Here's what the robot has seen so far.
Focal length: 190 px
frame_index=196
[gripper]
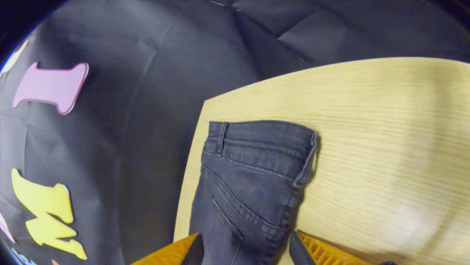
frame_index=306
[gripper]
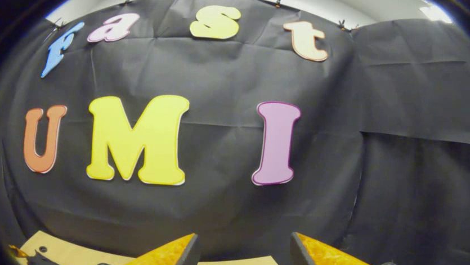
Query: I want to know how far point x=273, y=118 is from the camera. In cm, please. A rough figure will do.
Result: 66 centimeters
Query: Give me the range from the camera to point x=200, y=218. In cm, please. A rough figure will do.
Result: 55 centimeters
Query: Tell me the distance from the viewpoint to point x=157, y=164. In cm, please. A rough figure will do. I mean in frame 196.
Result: 49 centimeters
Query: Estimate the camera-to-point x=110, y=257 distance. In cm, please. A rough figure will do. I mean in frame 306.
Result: 42 centimeters
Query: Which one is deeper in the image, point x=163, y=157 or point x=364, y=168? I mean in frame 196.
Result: point x=163, y=157
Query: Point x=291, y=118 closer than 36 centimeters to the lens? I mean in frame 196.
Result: yes
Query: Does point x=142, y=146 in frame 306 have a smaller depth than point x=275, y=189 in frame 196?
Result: no
